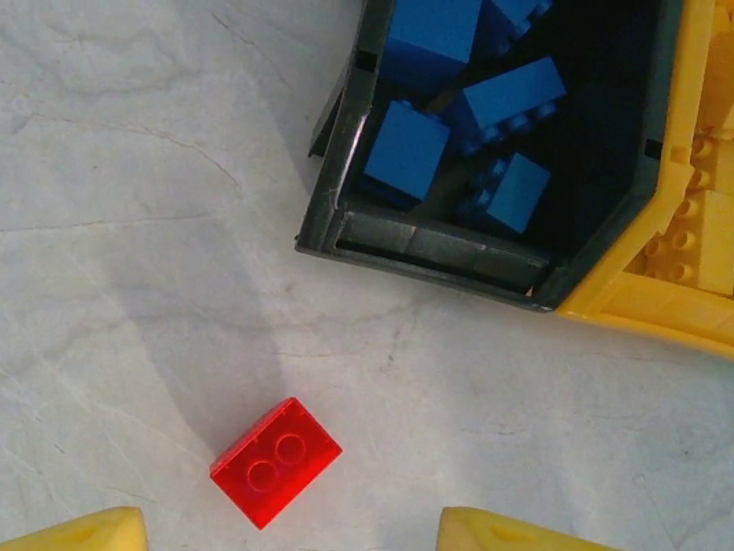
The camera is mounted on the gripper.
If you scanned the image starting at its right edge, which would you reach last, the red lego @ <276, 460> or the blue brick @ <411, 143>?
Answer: the red lego
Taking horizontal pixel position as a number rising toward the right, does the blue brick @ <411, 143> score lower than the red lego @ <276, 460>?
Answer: no
